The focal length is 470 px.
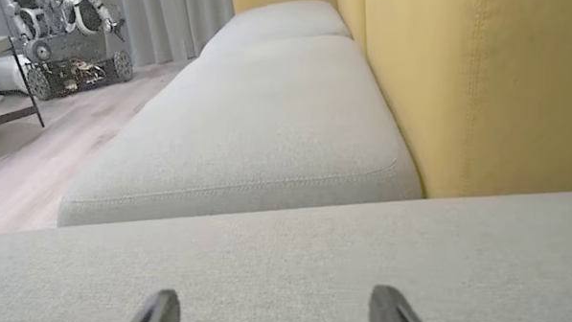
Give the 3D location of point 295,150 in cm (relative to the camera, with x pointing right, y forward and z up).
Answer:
(1.4, 73.1, 1.3)

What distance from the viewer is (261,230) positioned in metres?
0.464

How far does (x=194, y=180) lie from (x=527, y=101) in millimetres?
441

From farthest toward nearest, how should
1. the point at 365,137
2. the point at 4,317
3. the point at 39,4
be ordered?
the point at 39,4 > the point at 365,137 > the point at 4,317

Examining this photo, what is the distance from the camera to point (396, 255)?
38.7 cm

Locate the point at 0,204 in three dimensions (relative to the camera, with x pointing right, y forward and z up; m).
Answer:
(-1.022, 1.652, -0.149)

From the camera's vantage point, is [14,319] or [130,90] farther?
[130,90]

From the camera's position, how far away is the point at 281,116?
856 millimetres

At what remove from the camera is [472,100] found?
1.944 feet

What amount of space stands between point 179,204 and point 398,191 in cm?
31.7

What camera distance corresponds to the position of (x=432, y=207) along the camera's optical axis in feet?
1.555

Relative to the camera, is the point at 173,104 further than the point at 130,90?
No

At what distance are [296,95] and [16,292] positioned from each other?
66.8 centimetres

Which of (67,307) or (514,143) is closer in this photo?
(67,307)

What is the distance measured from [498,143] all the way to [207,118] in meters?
0.499

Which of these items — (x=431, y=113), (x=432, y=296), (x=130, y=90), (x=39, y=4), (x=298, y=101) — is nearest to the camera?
(x=432, y=296)

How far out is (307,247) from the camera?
0.414 metres

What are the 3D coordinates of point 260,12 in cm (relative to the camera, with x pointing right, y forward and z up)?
(-13.5, 261.0, 73.4)

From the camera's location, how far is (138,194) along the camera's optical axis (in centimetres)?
70.6

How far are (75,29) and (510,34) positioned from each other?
3411 mm

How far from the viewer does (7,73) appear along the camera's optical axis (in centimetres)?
350.0

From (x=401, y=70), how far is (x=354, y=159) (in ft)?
0.900

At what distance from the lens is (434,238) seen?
1.342 feet
